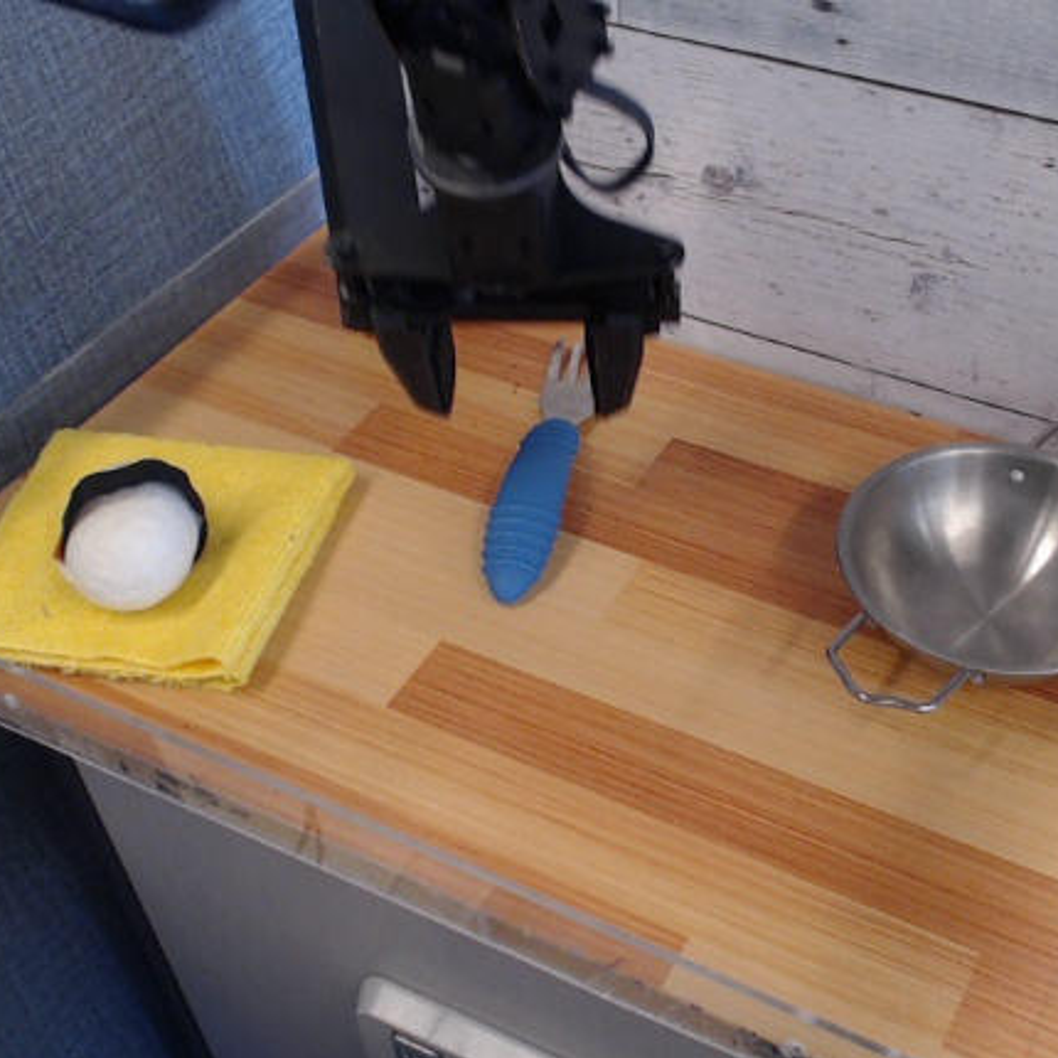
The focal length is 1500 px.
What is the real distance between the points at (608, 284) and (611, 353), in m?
0.02
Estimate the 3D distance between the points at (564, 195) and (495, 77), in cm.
8.6
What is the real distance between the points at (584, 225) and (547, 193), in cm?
2.6
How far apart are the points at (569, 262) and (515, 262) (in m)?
0.02
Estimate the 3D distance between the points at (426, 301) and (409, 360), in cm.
2.0
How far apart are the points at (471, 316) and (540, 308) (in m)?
0.02
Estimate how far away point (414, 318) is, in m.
0.44
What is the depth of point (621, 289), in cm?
43.7
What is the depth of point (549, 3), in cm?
34.4
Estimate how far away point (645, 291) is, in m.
0.45
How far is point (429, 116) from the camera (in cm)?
37.6
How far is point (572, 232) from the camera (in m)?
0.43
